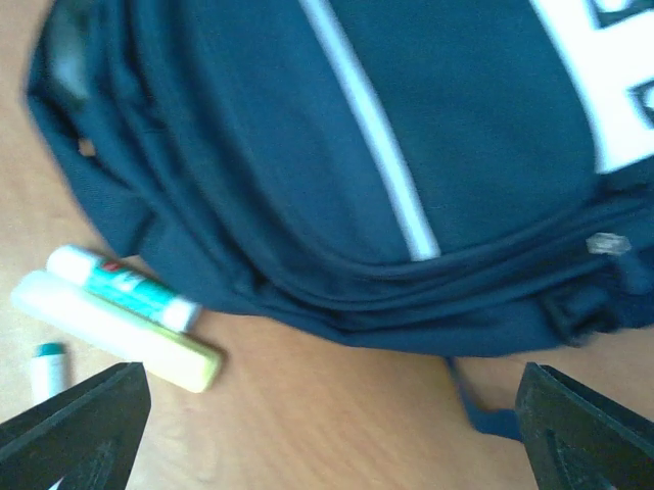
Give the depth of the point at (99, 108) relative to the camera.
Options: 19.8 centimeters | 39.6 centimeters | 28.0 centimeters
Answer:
19.8 centimeters
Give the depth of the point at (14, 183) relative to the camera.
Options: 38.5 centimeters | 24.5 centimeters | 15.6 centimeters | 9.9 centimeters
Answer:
24.5 centimeters
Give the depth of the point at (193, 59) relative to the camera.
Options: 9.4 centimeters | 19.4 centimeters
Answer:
19.4 centimeters
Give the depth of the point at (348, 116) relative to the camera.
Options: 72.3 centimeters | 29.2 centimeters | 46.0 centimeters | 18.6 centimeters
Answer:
18.6 centimeters
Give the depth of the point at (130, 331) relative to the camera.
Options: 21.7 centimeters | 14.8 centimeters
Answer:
21.7 centimeters
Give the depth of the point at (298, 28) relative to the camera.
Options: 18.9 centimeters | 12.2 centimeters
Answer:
18.9 centimeters
